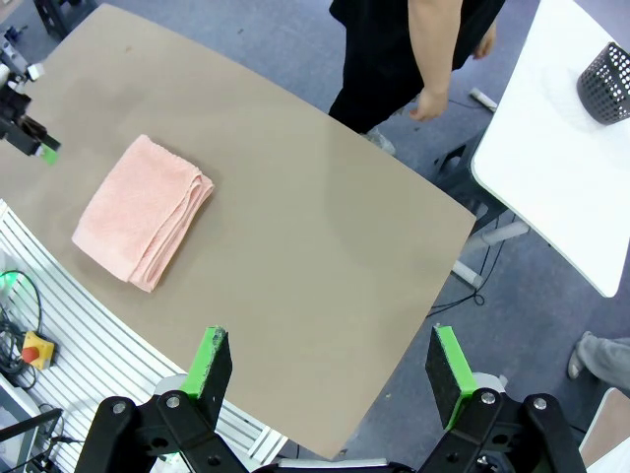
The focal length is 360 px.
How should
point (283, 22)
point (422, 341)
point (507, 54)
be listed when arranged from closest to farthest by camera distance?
point (422, 341) → point (283, 22) → point (507, 54)

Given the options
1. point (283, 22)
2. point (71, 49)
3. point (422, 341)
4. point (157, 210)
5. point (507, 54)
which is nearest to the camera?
point (157, 210)

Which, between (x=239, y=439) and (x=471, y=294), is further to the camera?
(x=471, y=294)

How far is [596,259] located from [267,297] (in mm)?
877

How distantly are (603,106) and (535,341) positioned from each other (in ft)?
4.31

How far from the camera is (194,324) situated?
2.105 ft

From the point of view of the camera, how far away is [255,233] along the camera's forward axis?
0.68m

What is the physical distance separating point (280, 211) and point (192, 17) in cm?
181.0

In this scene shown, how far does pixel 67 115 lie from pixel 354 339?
2.780ft

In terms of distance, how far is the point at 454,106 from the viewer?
6.094 feet

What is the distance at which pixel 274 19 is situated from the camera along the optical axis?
1795 millimetres

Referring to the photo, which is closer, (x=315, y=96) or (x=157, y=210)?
(x=157, y=210)

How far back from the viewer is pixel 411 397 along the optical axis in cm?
154.9

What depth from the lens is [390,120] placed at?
5.844ft

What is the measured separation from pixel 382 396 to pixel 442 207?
1128 millimetres

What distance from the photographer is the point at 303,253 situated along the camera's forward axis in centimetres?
68.6

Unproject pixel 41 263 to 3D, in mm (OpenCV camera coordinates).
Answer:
(-735, 55, 752)

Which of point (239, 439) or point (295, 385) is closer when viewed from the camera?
point (295, 385)

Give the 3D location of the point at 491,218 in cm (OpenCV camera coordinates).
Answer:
(76.2, -10.8, 142.4)

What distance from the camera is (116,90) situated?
0.71 metres

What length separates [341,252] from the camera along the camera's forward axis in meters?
0.69

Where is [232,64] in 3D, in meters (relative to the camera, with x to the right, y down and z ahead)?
(-0.197, -0.418, 0.749)

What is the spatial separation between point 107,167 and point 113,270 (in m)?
0.25
